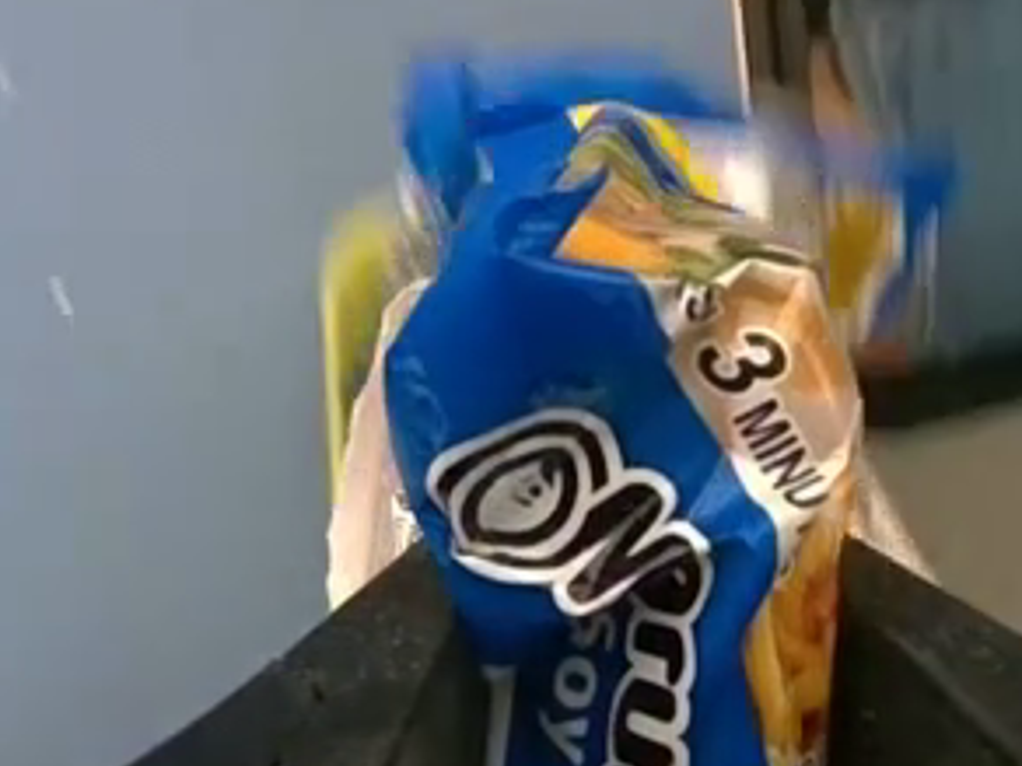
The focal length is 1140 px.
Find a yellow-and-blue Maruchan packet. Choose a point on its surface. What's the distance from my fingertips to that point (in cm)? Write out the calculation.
Where the fingertips would meet: pixel (636, 565), depth ≈ 11.0 cm
Yellow-and-blue Maruchan packet: pixel (617, 386), depth ≈ 7.8 cm
Ahead = object depth - fingertip depth = 7.8 - 11.0 = -3.2 cm
Right of the fingertips ≈ -0.4 cm
Down from the fingertips ≈ -1.8 cm
Total distance = sqrt(ahead^2 + right^2 + down^2) = sqrt((-3.2)^2 + (-0.4)^2 + (-1.8)^2) = 3.7 cm
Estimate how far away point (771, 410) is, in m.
0.080
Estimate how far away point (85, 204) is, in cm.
28.4
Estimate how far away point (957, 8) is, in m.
0.369
